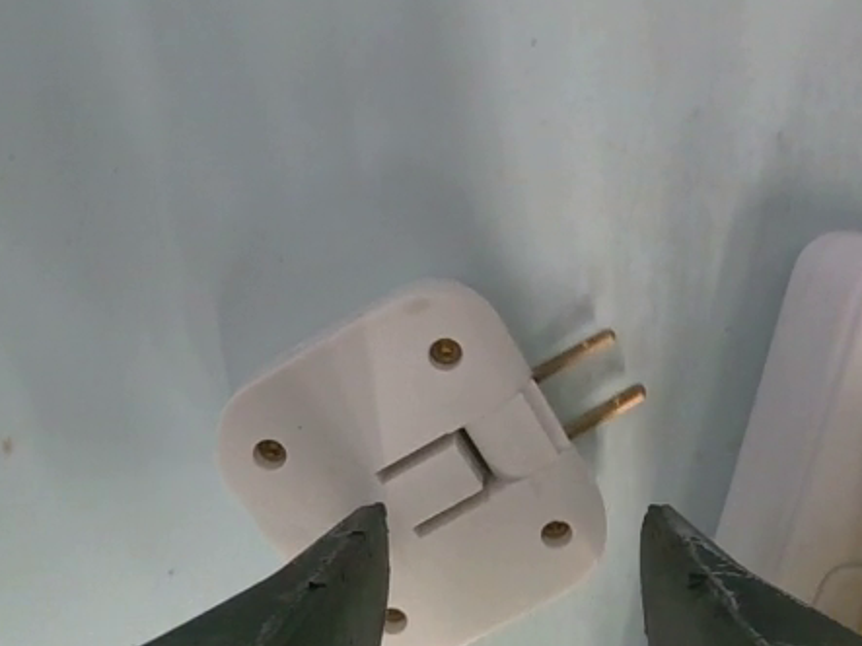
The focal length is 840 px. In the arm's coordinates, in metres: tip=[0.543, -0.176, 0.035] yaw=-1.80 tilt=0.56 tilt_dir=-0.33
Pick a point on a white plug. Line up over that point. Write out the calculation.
White plug: at (401, 417)
Where the gripper would land: (510, 526)
Offset right in the picture ≈ -0.019 m
Offset up in the picture ≈ 0.020 m
Picture right, in the arm's axes = (cos(yaw), sin(yaw)) = (cos(-1.80), sin(-1.80)) = (-0.227, -0.974)
Picture up, in the arm's axes = (-sin(yaw), cos(yaw)) = (0.974, -0.227)
Move = offset right × picture right + offset up × picture up = -0.019 × (-0.227, -0.974) + 0.020 × (0.974, -0.227) = (0.024, 0.014) m
New position = tip + move = (0.543, -0.176) + (0.024, 0.014) = (0.567, -0.162) m
Distance to move = √(0.024² + 0.014²) = 0.028 m
Lined up before moving (within 0.02 m)? 0.028 ≥ 0.02, so no
